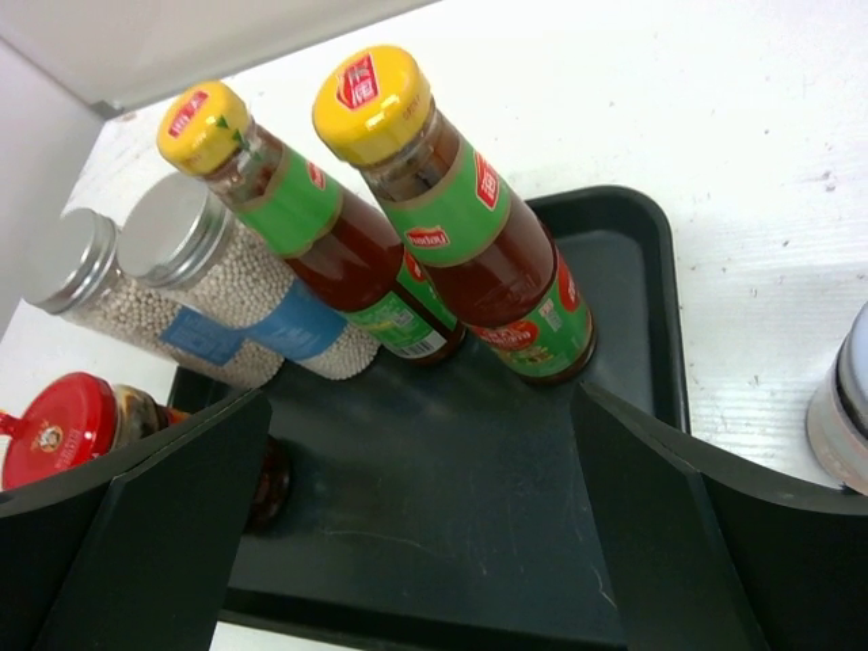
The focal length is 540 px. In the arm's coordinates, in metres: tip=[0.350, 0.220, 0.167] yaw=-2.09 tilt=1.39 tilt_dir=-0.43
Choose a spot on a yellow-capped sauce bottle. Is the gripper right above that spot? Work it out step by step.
Yellow-capped sauce bottle: pixel (495, 267)
Going straight down, the gripper lands at: (561, 494)
Gap right in the picture ≈ 0.016 m, ignoring height (the point only appears left of the landing spot because of the viewpoint)
Gap up in the picture ≈ 0.056 m
Picture right, in the arm's axes = (cos(yaw), sin(yaw)) = (cos(-2.09), sin(-2.09)) = (-0.496, -0.868)
Picture up, in the arm's axes = (-sin(yaw), cos(yaw)) = (0.868, -0.496)
Move = gap right · picture right + gap up · picture up = 0.016 · (-0.496, -0.868) + 0.056 · (0.868, -0.496) = (0.041, -0.042) m
Goal = tip + move = (0.350, 0.220) + (0.041, -0.042) = (0.391, 0.178) m
Distance to move = √(0.041² + (-0.042)²) = 0.059 m
Lined up (within 0.02 m)? 0.059 ≥ 0.02, so no
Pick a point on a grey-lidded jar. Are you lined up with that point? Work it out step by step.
Grey-lidded jar: pixel (76, 281)
Going straight down, the gripper lands at: (561, 494)
Gap right in the picture ≈ -0.189 m
Gap up in the picture ≈ 0.093 m
Picture right, in the arm's axes = (cos(yaw), sin(yaw)) = (cos(-2.09), sin(-2.09)) = (-0.496, -0.868)
Picture up, in the arm's axes = (-sin(yaw), cos(yaw)) = (0.868, -0.496)
Move = gap right · picture right + gap up · picture up = -0.189 · (-0.496, -0.868) + 0.093 · (0.868, -0.496) = (0.174, 0.118) m
Goal = tip + move = (0.350, 0.220) + (0.174, 0.118) = (0.524, 0.338) m
Distance to move = √(0.174² + 0.118²) = 0.210 m
Lined up (within 0.02 m)? 0.210 ≥ 0.02, so no
